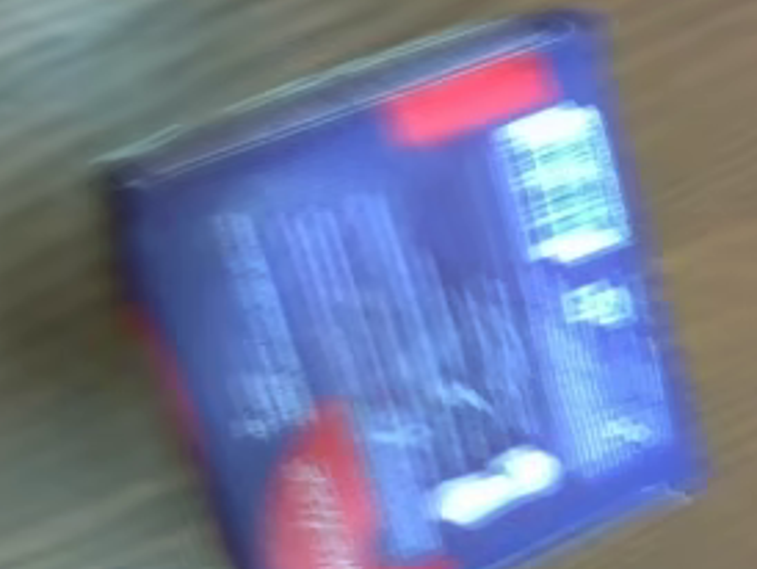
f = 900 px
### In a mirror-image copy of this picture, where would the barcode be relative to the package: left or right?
left

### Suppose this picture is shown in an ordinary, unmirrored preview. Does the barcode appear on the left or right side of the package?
right

